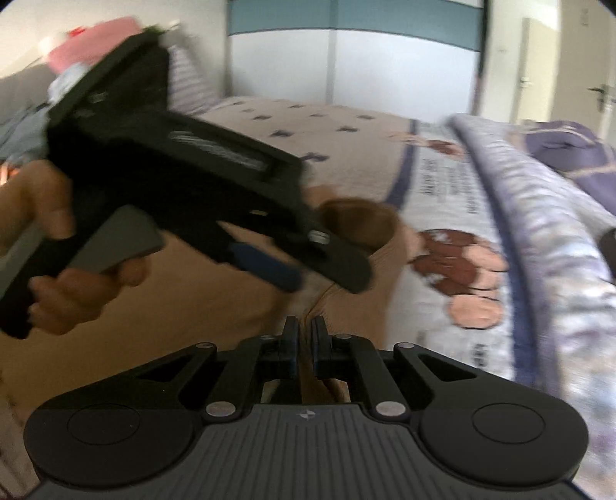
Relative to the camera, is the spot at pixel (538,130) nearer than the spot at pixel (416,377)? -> No.
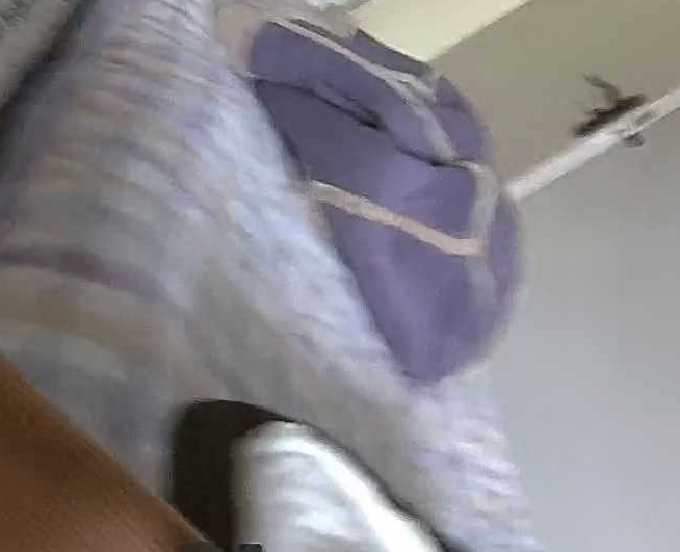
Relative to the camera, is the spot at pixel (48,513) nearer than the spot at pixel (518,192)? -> Yes.
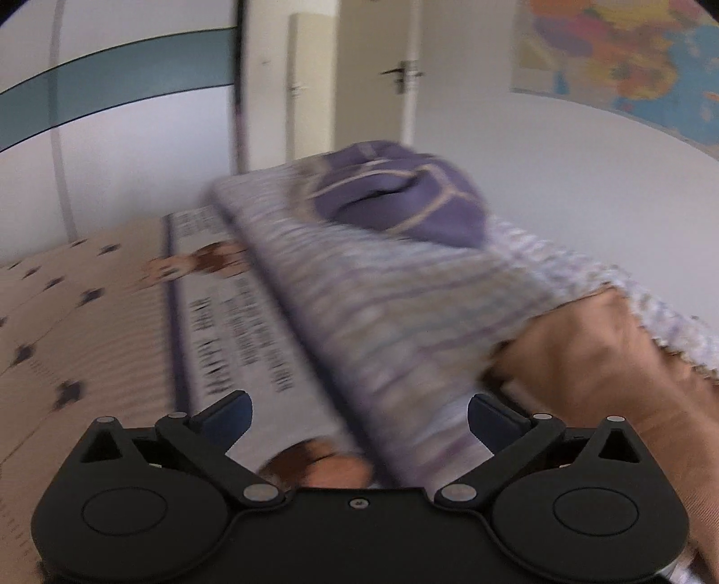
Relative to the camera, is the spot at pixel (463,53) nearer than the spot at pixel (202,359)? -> No.
